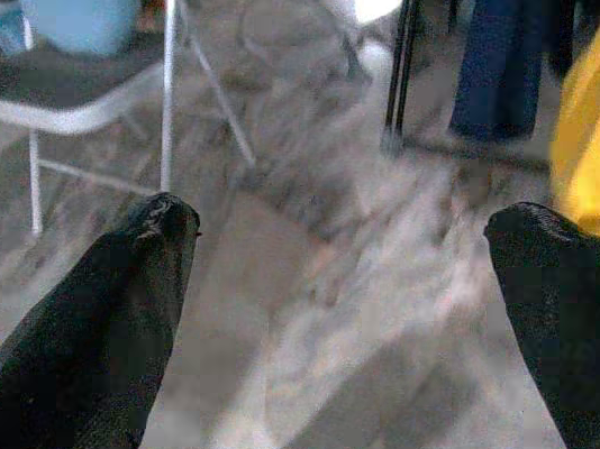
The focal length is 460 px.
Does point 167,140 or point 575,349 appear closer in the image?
point 575,349

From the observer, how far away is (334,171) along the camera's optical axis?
1.061 meters

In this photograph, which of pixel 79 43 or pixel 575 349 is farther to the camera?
pixel 79 43

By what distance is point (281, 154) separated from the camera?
1129 millimetres

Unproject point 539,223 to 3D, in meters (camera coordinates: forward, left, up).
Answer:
(0.085, -0.046, 0.000)

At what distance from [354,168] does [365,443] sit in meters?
0.595

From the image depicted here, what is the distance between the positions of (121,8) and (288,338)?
632 mm

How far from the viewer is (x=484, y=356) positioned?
0.726m

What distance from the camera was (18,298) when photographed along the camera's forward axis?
3.028ft

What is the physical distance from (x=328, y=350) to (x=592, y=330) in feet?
2.392

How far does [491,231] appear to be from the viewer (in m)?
0.107

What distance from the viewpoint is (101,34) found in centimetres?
79.0

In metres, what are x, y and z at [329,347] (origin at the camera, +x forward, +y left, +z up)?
(0.773, -0.051, -0.207)

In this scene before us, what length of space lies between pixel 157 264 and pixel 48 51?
0.975 metres

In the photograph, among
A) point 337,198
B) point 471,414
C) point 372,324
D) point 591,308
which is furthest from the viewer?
point 337,198

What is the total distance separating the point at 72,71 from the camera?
0.797 m

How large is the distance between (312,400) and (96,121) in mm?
550

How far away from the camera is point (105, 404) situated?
0.065 meters

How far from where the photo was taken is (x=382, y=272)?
0.857 m

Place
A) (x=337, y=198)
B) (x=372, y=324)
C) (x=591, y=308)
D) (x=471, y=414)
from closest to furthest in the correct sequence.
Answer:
(x=591, y=308) < (x=471, y=414) < (x=372, y=324) < (x=337, y=198)

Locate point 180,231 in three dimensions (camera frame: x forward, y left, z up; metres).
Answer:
(0.091, 0.023, -0.001)

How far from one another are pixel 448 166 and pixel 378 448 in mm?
622

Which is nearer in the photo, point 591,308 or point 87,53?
point 591,308
